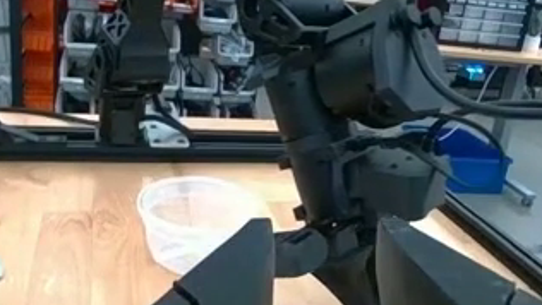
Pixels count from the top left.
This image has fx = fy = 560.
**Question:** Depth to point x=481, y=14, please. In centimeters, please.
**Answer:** 258.0

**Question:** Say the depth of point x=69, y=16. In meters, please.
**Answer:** 2.162

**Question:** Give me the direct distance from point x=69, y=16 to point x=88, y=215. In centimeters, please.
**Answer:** 182.7

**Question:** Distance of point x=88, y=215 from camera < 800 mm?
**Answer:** yes

